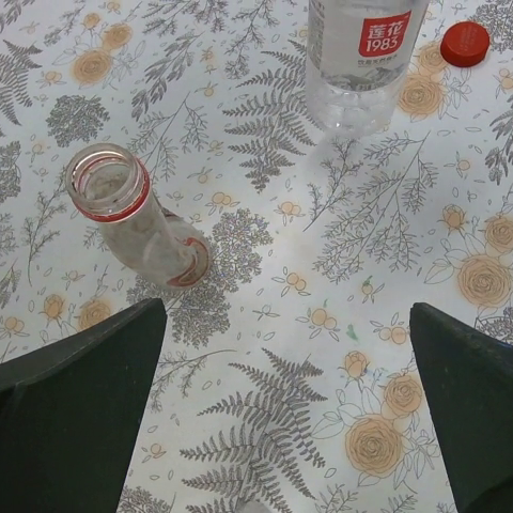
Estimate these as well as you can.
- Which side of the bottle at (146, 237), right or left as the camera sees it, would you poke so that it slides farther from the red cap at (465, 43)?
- Right.
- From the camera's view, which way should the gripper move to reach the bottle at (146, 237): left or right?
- Left.
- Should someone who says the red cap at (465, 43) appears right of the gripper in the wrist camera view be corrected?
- No.
